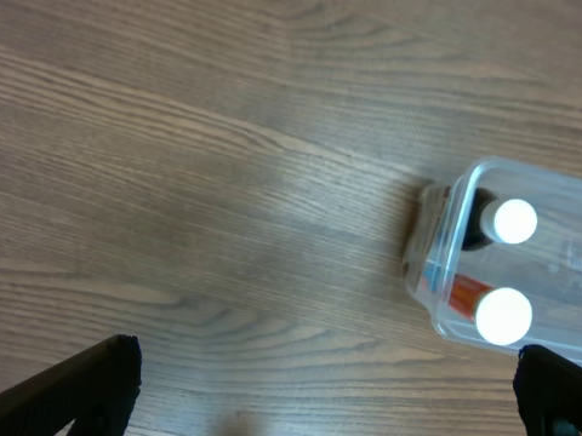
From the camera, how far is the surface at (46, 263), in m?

0.34 m

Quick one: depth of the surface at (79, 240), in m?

0.34 m

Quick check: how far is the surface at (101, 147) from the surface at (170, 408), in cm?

23 cm

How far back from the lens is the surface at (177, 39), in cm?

34 cm

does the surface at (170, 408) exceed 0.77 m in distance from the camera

No

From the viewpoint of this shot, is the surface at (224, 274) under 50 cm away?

Yes

